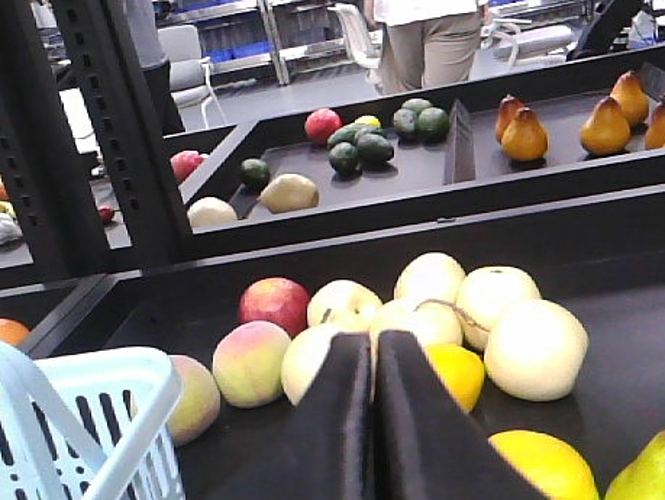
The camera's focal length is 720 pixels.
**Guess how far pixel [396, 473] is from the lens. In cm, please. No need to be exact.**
9 cm.

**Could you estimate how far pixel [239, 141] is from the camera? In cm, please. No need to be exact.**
145 cm.

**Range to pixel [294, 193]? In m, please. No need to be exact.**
1.09 m.

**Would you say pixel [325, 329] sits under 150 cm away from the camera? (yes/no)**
Yes.

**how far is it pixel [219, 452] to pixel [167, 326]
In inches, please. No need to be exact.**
11 in.

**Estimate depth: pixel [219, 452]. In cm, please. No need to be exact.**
63 cm.

